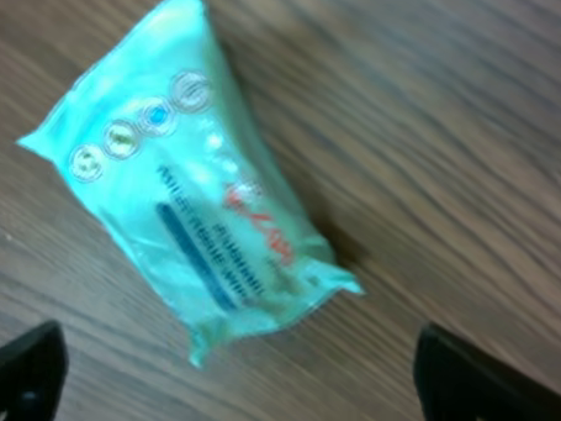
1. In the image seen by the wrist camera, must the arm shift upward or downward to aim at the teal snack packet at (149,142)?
In the wrist camera image, pointing straight at the teal snack packet requires the gripper to move up.
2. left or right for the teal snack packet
In this image, the teal snack packet sits on the gripper's left.
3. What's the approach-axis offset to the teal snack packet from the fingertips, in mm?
The gripper's remaining advance to be level with the teal snack packet is 62 mm.
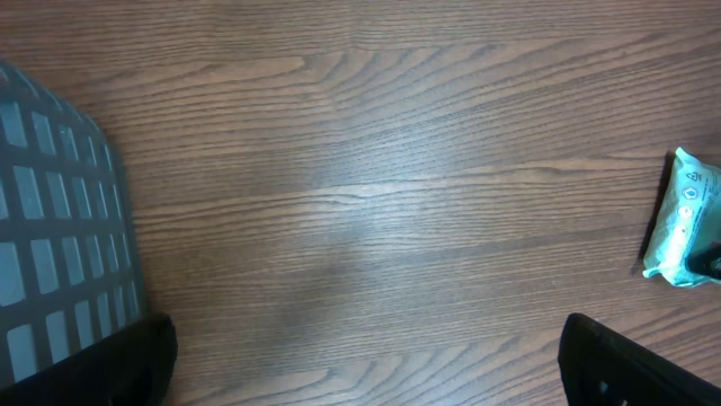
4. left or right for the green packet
In this image, the green packet sits on the gripper's right.
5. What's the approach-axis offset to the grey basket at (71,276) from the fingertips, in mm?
The gripper's remaining advance to be level with the grey basket is 89 mm.
